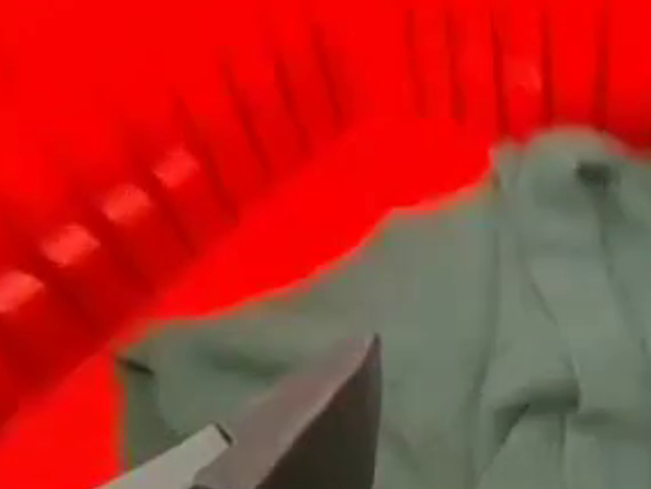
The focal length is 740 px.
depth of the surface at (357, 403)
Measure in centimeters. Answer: about 8.9 cm
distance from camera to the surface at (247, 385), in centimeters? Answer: about 28.8 cm
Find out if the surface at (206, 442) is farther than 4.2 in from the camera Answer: no
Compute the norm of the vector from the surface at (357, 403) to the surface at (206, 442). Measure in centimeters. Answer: about 2.1 cm
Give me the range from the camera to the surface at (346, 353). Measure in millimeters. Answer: about 97 mm
